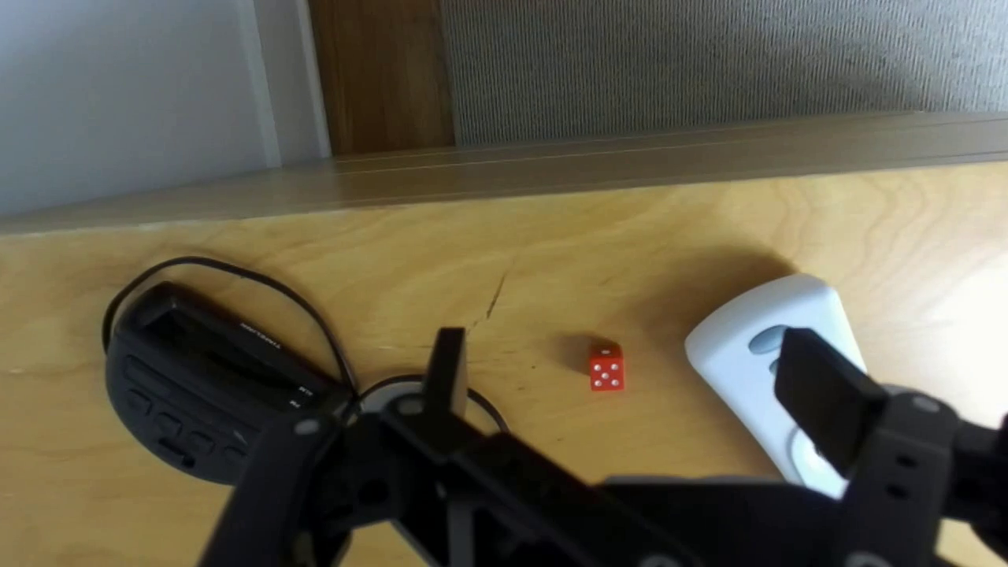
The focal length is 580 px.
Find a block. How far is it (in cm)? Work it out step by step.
Location: (606, 370)
Edges: (606, 341), (606, 390)
Size in the image = 390 - 341 = 49 px
Real size ~ 2.2 cm
Depth = focal length * real size / size in the image = 580 * 2.2 / 49 = 26.0 cm
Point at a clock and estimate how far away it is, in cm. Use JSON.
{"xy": [213, 386], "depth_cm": 23.8}
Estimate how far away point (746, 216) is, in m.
0.241
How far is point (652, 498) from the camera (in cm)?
9.1
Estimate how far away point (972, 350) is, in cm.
24.9
